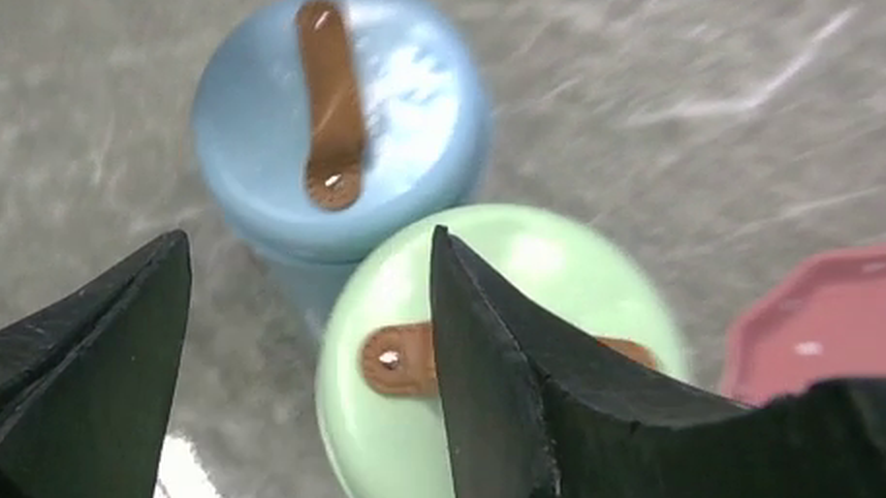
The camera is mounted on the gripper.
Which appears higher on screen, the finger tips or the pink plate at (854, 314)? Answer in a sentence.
The finger tips are higher in the camera image.

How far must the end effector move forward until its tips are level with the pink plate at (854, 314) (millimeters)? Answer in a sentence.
Looking down the gripper's axis, the fingertips are behind the pink plate at (854, 314) by 89 millimeters.

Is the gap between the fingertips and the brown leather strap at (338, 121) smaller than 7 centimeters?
no

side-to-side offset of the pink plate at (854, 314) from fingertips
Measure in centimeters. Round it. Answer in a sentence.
To be in line with the pink plate at (854, 314), the fingertips should slide 25 centimeters right.

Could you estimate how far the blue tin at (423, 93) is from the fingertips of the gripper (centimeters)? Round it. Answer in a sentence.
The straight-line distance between the gripper tips and the blue tin at (423, 93) is 12 centimeters.

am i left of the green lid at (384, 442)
yes

